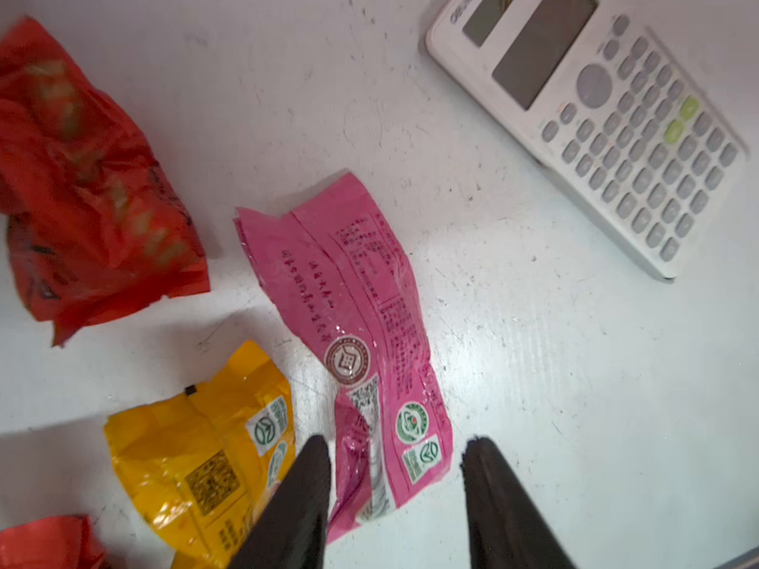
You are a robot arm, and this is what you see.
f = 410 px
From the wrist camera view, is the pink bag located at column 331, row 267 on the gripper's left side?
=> Yes
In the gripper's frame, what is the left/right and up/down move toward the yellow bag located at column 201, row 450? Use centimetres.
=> Go 6.0 cm to the left and 2.7 cm down.
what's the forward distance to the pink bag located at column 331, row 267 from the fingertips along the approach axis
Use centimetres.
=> The pink bag located at column 331, row 267: 6.2 cm.
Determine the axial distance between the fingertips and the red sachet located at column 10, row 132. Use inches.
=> Approx. 2.3 in.
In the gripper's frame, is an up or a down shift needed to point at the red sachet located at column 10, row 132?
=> In gripper coordinates, the vertical direction toward the red sachet located at column 10, row 132 is up.
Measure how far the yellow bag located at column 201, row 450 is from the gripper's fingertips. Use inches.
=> About 2.8 in.
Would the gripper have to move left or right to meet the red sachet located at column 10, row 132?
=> Left for the red sachet located at column 10, row 132.
